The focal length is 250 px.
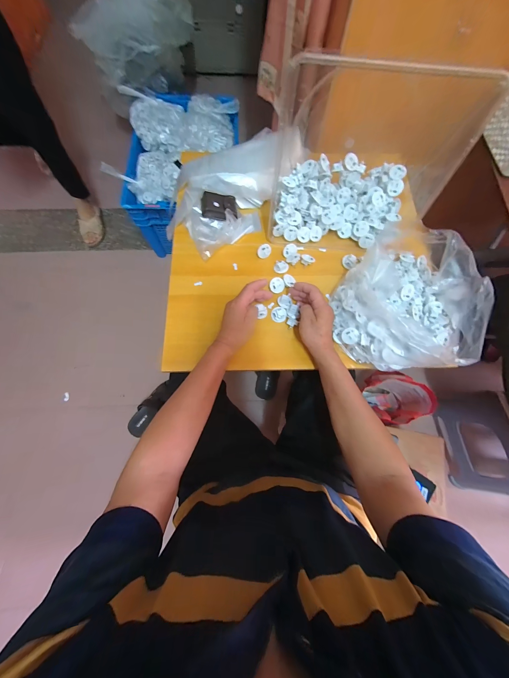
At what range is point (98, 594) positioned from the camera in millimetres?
215

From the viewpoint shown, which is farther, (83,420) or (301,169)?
(83,420)

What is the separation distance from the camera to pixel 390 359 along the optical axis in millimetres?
472

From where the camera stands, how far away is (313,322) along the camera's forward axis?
44.8 cm

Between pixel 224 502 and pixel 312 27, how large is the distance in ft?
3.369

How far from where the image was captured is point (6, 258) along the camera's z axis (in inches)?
43.25

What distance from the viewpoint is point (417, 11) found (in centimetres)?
61.7

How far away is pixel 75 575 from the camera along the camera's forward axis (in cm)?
23.8

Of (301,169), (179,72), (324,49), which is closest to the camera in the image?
(301,169)

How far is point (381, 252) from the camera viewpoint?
44.5cm

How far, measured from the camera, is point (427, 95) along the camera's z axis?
477 millimetres

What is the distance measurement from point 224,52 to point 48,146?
1.163 m

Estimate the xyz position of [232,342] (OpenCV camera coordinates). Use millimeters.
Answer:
(-39, 7, 447)

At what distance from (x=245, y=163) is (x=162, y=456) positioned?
2.187 ft

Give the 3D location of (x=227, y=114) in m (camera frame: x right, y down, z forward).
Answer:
(-0.106, -0.874, 0.958)

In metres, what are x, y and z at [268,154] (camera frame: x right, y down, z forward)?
(0.033, -0.444, 0.593)

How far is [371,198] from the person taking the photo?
0.543 meters

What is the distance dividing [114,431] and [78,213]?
997 mm

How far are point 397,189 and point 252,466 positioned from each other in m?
0.711

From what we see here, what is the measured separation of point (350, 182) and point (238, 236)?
10.69 inches

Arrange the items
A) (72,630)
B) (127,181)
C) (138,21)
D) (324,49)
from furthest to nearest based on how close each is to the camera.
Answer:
(138,21) → (127,181) → (324,49) → (72,630)

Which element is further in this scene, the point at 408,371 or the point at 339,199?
the point at 408,371

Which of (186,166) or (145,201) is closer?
(186,166)
